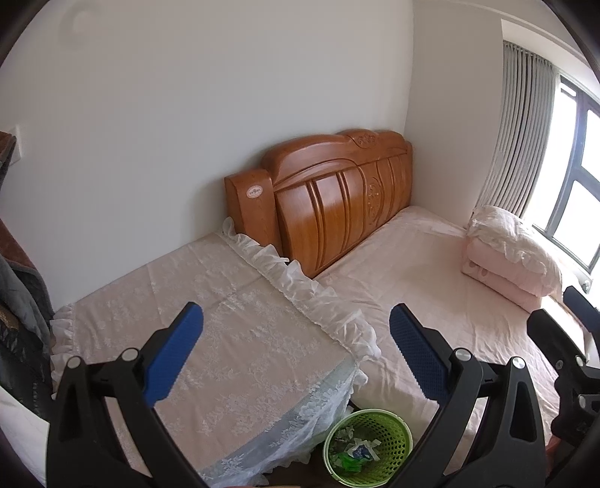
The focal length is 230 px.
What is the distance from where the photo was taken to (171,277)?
1.904 ft

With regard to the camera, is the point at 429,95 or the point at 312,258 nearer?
the point at 312,258

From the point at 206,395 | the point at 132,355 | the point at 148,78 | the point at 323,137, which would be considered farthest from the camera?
the point at 323,137

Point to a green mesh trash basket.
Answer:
(369, 444)

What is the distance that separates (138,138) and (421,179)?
1.84 metres

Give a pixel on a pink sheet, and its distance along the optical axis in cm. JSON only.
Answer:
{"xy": [431, 285], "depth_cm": 100.5}

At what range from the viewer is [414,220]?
1.50m

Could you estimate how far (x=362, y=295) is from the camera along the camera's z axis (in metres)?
0.95

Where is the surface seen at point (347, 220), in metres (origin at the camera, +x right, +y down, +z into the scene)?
(0.235, -0.110, 1.048)

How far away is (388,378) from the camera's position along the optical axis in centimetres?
64.2

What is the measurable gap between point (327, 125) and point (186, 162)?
64.4 centimetres

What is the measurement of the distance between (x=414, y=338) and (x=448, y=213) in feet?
6.19

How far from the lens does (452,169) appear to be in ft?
4.55

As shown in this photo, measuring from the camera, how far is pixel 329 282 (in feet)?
3.31

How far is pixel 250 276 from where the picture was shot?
59.8cm

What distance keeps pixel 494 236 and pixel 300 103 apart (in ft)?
3.71

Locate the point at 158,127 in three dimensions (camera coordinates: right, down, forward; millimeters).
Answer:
(-374, -320, 487)

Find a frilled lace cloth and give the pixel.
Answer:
(233, 338)

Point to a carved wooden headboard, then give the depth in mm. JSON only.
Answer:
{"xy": [337, 195], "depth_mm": 966}

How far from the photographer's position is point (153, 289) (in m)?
0.54

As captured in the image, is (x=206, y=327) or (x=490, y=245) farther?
(x=490, y=245)
